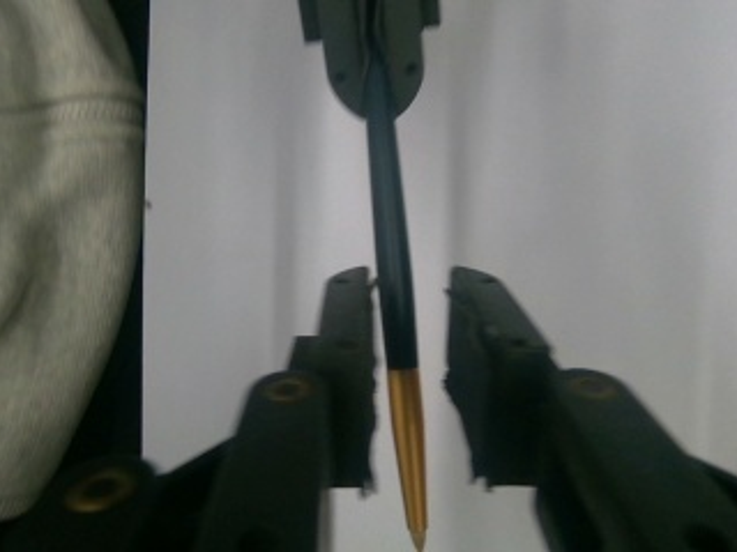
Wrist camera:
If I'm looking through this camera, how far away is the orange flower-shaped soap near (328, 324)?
I don't see any orange flower-shaped soap in this image.
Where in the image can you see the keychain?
I can't tell, because I don't see any keychain.
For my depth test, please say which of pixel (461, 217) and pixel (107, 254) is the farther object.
Pixel (107, 254)
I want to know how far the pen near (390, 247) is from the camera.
Approximately 0.103 meters
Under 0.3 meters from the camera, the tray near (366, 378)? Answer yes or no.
I'd need a view that shows the tray, and this one doesn't.
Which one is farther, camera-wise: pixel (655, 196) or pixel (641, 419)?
Pixel (655, 196)
